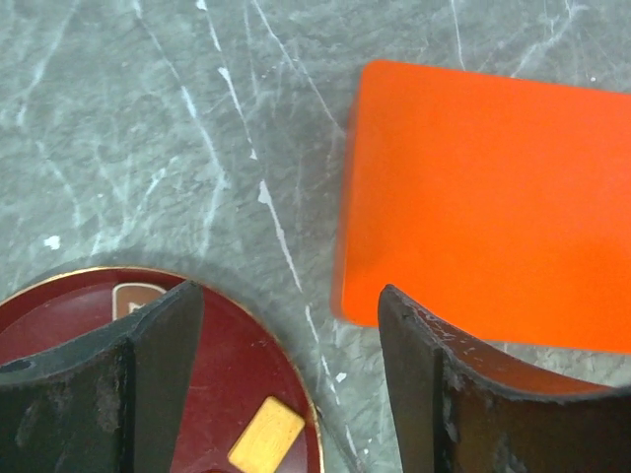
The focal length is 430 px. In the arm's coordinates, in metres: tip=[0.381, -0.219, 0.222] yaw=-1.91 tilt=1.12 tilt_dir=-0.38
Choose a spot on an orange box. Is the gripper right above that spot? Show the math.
Orange box: pixel (535, 191)
Spot straight below the gripper: (277, 317)
Error right in the picture ≈ 0.186 m
Error up in the picture ≈ 0.090 m
Picture right, in the arm's axes = (cos(yaw), sin(yaw)) = (cos(-1.91), sin(-1.91)) = (-0.333, -0.943)
Picture up, in the arm's axes = (-sin(yaw), cos(yaw)) = (0.943, -0.333)
Move = error right × picture right + error up × picture up = 0.186 × (-0.333, -0.943) + 0.090 × (0.943, -0.333) = (0.023, -0.205) m
New position = tip + move = (0.381, -0.219) + (0.023, -0.205) = (0.404, -0.424) m
Length of the move = √(0.023² + (-0.205)²) = 0.206 m
Lined up (within 0.02 m)? 0.206 ≥ 0.02, so no
